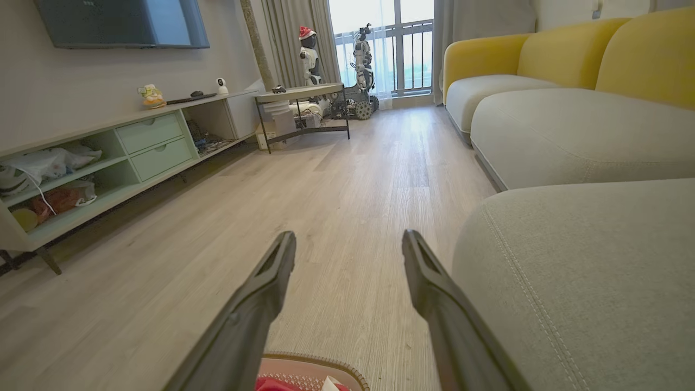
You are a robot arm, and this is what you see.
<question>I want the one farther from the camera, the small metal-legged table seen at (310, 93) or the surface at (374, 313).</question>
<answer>The small metal-legged table seen at (310, 93) is further.</answer>
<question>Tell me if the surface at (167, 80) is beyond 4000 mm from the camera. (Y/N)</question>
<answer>N.</answer>
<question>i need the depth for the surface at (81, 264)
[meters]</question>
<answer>It's roughly 1.165 m from the lens.</answer>
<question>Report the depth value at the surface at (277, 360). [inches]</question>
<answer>Approximately 18.8 in.</answer>
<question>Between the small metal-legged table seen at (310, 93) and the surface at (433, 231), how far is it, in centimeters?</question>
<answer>Roughly 160.0 cm.</answer>
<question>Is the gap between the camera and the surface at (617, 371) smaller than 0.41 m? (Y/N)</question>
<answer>Y.</answer>
